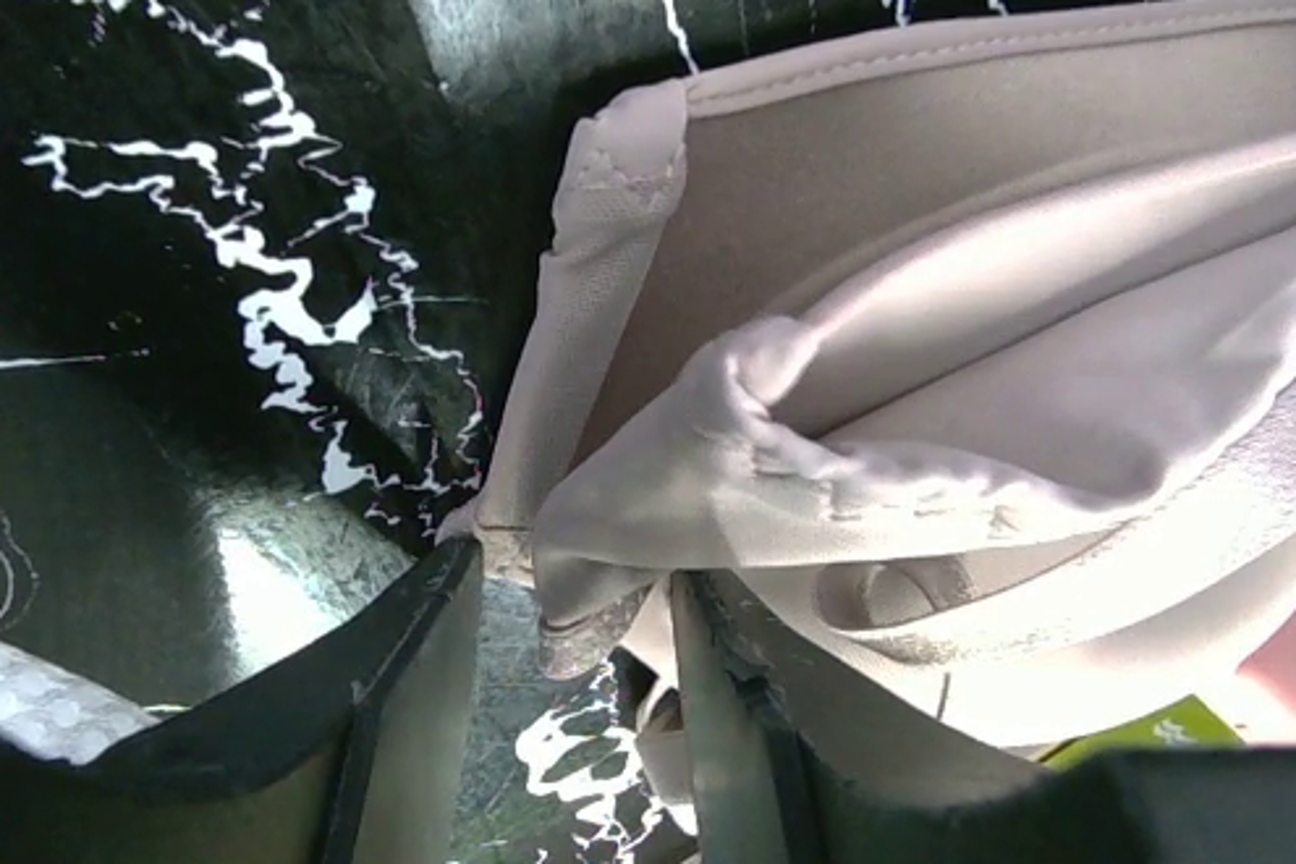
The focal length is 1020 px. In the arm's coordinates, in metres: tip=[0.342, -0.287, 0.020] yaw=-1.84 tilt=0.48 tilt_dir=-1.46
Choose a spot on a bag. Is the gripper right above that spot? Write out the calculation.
Bag: at (988, 336)
Where the gripper would land: (569, 558)
Error right in the image ≈ 0.046 m
Error up in the image ≈ 0.041 m
Image right, in the arm's axes = (cos(yaw), sin(yaw)) = (cos(-1.84), sin(-1.84)) = (-0.266, -0.964)
Image up, in the arm's axes = (-sin(yaw), cos(yaw)) = (0.964, -0.266)
Move = error right × image right + error up × image up = 0.046 × (-0.266, -0.964) + 0.041 × (0.964, -0.266) = (0.027, -0.055) m
Target = tip + move = (0.342, -0.287) + (0.027, -0.055) = (0.369, -0.342) m
Length of the move = √(0.027² + (-0.055)²) = 0.061 m
Lined up (within 0.02 m)? 0.061 ≥ 0.02, so no
